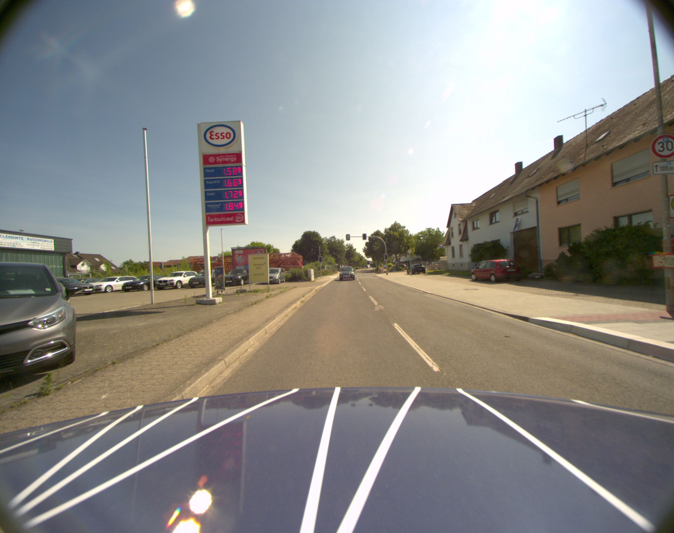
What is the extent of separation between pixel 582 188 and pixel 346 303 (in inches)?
638

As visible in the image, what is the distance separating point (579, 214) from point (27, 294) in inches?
917

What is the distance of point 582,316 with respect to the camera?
254 inches

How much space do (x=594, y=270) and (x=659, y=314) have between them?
24.0ft

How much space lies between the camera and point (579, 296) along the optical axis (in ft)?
30.7

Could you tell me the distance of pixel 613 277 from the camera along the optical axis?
460 inches

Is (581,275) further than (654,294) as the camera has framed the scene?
Yes

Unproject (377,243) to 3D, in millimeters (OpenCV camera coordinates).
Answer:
(10710, -6913, 65322)

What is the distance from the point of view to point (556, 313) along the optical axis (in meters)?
6.97

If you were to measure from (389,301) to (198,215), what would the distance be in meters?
8.81

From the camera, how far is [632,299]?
8.06 m

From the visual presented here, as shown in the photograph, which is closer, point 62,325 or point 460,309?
point 62,325

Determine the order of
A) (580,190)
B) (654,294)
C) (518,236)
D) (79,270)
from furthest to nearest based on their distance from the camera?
(79,270) → (518,236) → (580,190) → (654,294)

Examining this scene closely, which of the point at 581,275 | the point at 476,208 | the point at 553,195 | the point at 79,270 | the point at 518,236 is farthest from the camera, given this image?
the point at 79,270

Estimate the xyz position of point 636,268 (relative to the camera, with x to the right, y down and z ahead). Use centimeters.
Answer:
(1276, -4, 1014)

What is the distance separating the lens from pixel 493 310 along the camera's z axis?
26.5 feet

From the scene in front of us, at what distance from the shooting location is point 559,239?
16319 millimetres

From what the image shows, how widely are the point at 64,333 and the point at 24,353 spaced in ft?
1.43

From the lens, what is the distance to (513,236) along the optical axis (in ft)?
71.5

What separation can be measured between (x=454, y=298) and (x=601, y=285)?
696 centimetres

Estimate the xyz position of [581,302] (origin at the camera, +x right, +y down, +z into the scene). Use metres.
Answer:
(8.54, 1.18, 8.31)

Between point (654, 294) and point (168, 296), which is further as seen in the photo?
point (168, 296)

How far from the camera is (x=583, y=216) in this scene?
565 inches
